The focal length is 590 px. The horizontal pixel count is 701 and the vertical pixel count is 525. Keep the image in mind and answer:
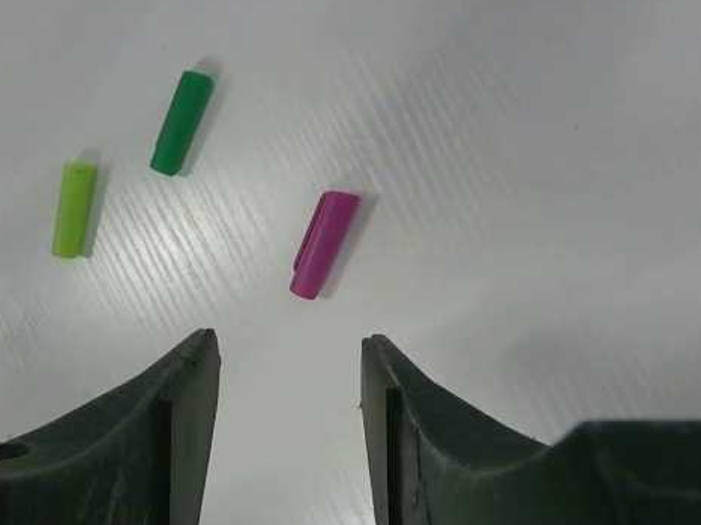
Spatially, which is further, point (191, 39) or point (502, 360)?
point (191, 39)

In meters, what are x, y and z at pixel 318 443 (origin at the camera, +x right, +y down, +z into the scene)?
(-0.012, 0.070, 0.226)

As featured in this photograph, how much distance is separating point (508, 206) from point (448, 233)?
0.86 inches

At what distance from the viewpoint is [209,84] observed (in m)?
0.23

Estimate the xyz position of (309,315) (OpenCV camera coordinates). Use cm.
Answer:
(-1.6, 2.0, 22.4)

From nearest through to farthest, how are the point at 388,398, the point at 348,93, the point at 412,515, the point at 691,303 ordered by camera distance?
the point at 412,515 → the point at 388,398 → the point at 691,303 → the point at 348,93

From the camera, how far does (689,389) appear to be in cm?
19.1

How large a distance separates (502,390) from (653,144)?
93 millimetres

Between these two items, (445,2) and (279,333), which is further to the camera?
(279,333)

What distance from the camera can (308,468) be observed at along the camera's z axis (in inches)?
8.98

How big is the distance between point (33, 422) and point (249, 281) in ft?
0.43

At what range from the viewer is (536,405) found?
20.4 cm

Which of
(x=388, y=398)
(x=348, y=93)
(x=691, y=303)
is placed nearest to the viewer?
(x=388, y=398)

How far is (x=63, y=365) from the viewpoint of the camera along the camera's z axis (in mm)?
259

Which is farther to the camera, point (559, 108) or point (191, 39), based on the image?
point (191, 39)

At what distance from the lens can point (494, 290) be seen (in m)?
0.21

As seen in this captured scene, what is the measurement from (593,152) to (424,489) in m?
0.15

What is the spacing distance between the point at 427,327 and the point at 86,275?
150 millimetres

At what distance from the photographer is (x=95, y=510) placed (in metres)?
0.07

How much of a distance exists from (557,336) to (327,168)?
99 mm

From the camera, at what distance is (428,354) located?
213 millimetres

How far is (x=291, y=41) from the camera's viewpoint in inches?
8.69

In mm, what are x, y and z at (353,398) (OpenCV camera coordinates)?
(1, 51, 222)
